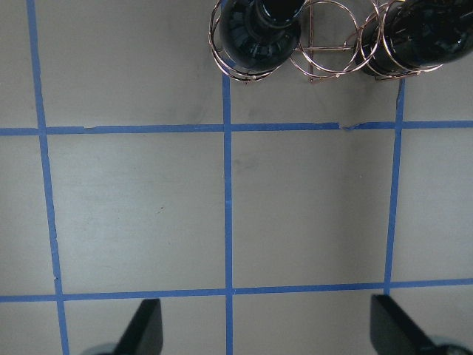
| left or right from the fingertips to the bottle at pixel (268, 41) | Right. |
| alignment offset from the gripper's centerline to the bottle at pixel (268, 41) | Right by 1.2 cm, up by 15.6 cm. |
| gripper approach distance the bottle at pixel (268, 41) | 12.6 cm. |
